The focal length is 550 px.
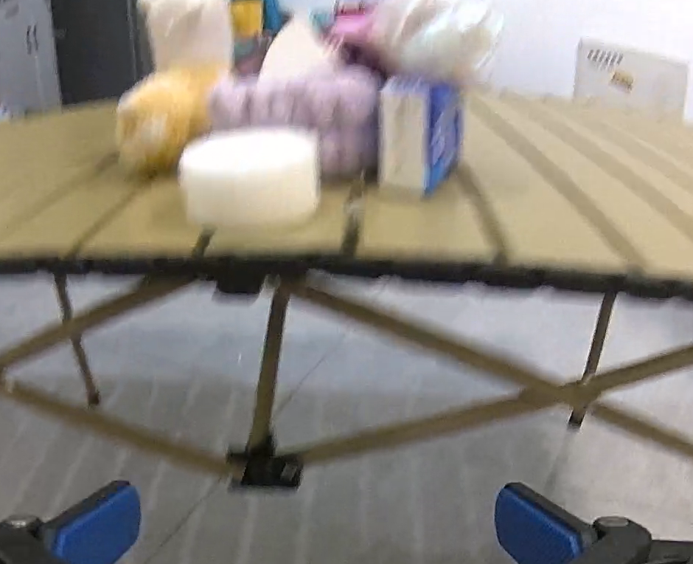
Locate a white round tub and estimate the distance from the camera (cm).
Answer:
(250, 179), 22.4 cm

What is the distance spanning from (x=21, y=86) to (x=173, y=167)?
125.72 inches

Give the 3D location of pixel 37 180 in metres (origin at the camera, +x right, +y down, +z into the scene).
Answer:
(-0.219, -0.080, 0.345)

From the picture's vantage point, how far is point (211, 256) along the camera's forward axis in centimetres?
21.4

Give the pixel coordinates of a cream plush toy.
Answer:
(189,21)

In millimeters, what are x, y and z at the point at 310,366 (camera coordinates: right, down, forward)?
(-65, 154, 994)

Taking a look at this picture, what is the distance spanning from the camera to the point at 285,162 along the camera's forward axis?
0.227 metres

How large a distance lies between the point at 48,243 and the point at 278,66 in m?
0.150

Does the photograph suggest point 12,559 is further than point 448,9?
No

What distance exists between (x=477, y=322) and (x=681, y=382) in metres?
0.456

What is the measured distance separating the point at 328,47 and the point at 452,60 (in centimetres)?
6.9

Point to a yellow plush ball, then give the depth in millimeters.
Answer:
(156, 121), 295 millimeters

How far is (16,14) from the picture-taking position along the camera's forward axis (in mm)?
2485

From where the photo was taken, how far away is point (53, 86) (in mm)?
2601

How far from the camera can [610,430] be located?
2.724 feet

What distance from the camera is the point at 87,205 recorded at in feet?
0.912

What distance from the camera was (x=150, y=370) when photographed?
980mm

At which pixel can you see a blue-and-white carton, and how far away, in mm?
(423, 132), 254 mm

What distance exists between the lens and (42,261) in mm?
220

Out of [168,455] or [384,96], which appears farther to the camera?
[168,455]

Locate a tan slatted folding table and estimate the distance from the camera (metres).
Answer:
(613, 195), 0.296 metres

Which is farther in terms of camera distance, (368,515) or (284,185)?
(368,515)
